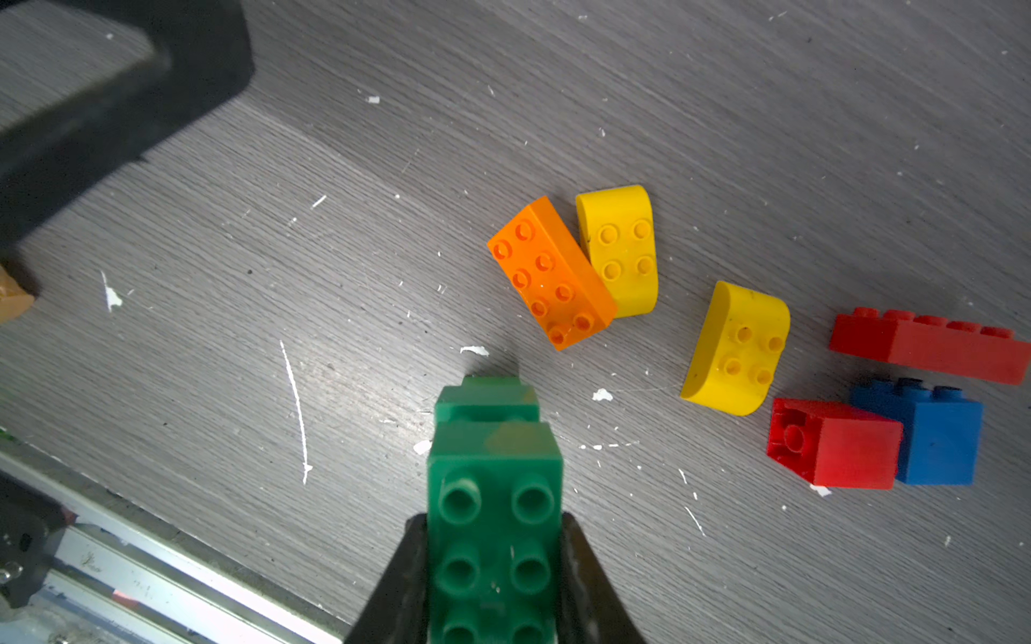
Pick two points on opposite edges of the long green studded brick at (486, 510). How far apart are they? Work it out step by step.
Physical size ≈ 2.9 cm
Edges: (428, 510), (560, 511)
Size in the image = √((560 - 428)² + (511 - 510)²) = 132 px
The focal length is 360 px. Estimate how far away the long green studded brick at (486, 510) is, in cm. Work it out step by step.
Distance = focal length × physical size / size in the image = 360 × 2.9 / 132 = 7.9 cm
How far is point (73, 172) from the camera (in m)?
0.065
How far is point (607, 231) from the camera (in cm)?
17.4
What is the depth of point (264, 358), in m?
0.204
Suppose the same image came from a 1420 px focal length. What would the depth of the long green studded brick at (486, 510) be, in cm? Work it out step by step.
Distance = focal length × physical size / size in the image = 1420 × 2.9 / 132 = 31.2 cm
